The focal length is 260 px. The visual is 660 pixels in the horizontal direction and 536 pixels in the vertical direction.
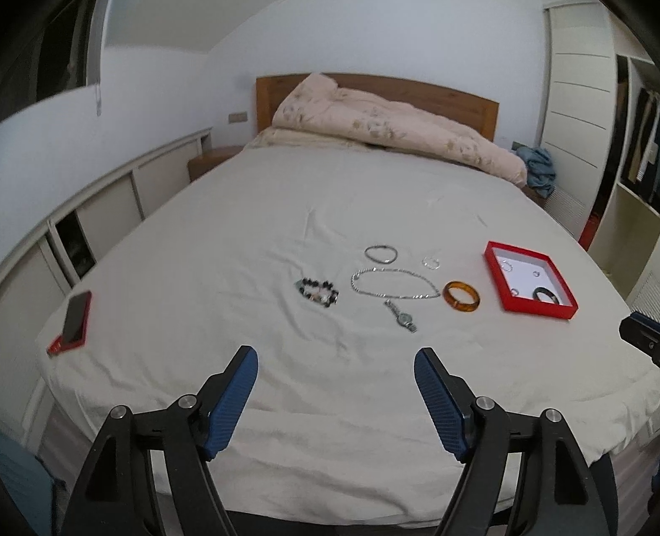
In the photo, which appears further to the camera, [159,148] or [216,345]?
[159,148]

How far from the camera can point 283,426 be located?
25.8 centimetres

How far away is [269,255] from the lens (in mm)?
538

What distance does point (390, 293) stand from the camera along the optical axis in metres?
0.451

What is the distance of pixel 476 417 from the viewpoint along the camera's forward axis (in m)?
0.063

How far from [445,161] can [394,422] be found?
60.73 inches

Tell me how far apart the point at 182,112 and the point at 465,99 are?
6.821 feet

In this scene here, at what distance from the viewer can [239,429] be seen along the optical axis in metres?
0.246

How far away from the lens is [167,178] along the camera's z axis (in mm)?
1483

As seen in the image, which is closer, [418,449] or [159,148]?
[418,449]

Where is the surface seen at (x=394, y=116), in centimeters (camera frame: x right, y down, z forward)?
(39.6, -96.2, 139.5)

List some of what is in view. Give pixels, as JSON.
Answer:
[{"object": "red phone", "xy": [72, 322]}]

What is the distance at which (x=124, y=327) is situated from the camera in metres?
0.357

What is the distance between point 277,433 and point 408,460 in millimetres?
154

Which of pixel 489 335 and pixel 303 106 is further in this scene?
pixel 303 106

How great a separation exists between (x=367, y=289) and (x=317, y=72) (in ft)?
5.971

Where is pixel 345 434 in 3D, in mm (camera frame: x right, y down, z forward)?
(17, 192, 253)

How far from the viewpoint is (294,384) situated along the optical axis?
0.308 m
